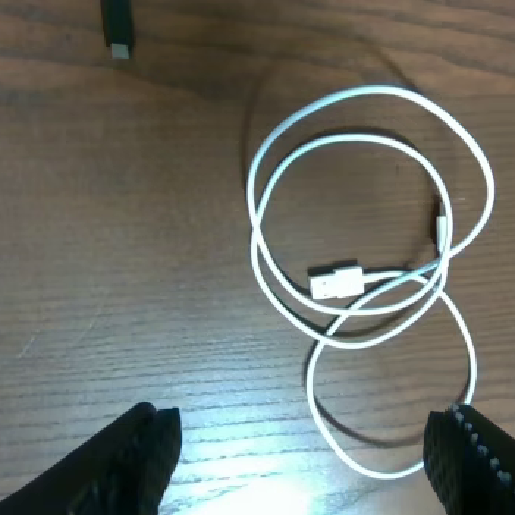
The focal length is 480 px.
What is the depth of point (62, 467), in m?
0.07
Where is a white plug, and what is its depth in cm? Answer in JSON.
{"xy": [338, 285], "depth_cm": 22.8}
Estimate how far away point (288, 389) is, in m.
0.23
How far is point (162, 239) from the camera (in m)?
0.21
